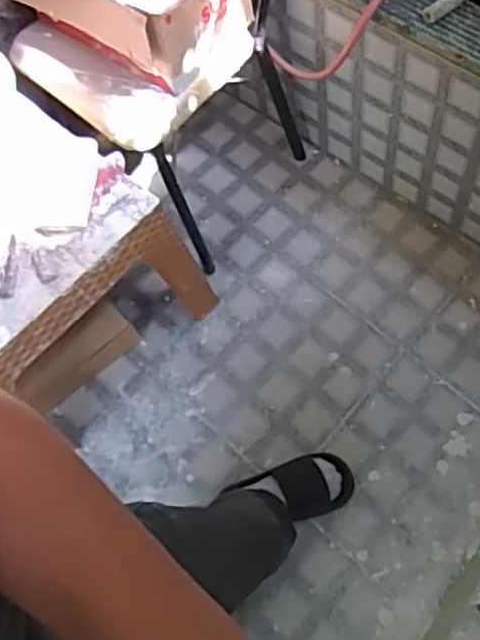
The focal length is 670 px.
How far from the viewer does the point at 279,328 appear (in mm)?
1522

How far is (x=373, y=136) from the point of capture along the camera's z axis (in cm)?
147.4

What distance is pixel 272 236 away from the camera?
1.607m

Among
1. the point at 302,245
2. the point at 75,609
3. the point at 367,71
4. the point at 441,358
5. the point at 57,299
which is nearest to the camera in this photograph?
the point at 75,609

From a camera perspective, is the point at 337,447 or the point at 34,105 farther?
the point at 337,447

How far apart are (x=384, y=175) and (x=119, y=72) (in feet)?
2.200

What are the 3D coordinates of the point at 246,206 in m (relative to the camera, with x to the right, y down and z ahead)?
(0.025, -0.284, 1.652)

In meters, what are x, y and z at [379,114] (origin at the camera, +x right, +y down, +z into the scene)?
(0.302, -0.446, 1.387)

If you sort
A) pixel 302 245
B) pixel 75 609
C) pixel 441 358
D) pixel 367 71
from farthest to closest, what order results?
1. pixel 302 245
2. pixel 441 358
3. pixel 367 71
4. pixel 75 609

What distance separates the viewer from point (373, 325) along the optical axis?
1494 mm

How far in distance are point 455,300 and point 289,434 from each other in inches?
18.72

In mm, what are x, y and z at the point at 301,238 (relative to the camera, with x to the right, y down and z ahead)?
(155, -202, 1606)

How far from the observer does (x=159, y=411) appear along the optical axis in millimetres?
1502

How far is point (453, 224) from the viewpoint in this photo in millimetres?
1515

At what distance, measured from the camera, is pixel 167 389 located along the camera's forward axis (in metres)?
1.514

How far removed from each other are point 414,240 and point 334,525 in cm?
66.3

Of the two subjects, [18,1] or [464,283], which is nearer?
[18,1]

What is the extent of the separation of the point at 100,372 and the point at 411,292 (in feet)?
2.303

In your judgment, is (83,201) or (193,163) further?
(193,163)

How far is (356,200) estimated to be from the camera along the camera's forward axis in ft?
5.296

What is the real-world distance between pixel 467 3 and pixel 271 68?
0.470 m

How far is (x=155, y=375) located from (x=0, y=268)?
18.67 inches

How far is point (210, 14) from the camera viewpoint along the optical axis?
1099 mm
